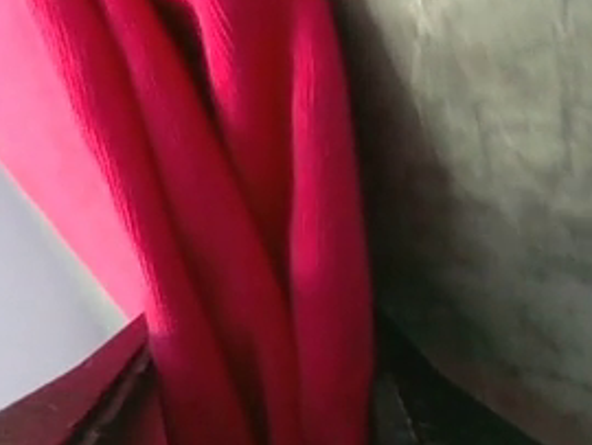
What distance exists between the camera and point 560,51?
73mm

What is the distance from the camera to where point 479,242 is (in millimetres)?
104

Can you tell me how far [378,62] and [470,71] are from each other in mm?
17

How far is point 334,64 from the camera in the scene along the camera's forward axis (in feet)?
0.330

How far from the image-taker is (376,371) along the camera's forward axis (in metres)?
0.111

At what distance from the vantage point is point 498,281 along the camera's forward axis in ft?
0.345

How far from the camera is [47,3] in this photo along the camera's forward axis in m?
0.106

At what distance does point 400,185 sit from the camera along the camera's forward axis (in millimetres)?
113

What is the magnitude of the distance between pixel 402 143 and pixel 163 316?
3.7cm

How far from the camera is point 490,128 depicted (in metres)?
0.089

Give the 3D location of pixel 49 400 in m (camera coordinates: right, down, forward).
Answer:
(-0.028, 0.020, 0.099)

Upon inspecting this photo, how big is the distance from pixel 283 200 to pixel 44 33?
0.120 ft

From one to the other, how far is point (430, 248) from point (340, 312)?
17mm

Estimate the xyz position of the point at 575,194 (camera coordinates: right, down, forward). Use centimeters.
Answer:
(2.7, -0.3, 8.3)

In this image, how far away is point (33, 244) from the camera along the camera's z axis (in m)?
0.768

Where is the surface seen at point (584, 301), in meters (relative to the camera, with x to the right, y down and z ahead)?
(0.031, 0.008, 0.092)

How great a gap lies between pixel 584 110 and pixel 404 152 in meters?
0.034

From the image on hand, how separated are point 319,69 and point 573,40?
0.035 meters
